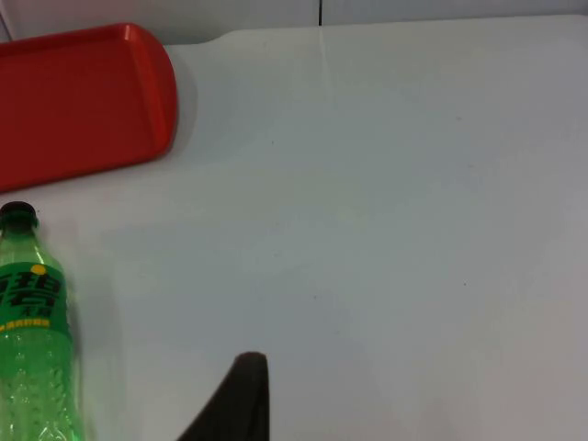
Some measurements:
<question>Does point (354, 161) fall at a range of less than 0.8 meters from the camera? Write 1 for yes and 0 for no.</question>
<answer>1</answer>
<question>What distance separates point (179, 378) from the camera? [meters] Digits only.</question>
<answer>0.423</answer>
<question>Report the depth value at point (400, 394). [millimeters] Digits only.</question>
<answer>412</answer>
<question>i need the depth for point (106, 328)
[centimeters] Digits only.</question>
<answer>45.1</answer>
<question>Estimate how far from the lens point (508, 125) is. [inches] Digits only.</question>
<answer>23.9</answer>
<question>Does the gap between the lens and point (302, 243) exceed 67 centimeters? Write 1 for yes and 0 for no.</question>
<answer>0</answer>
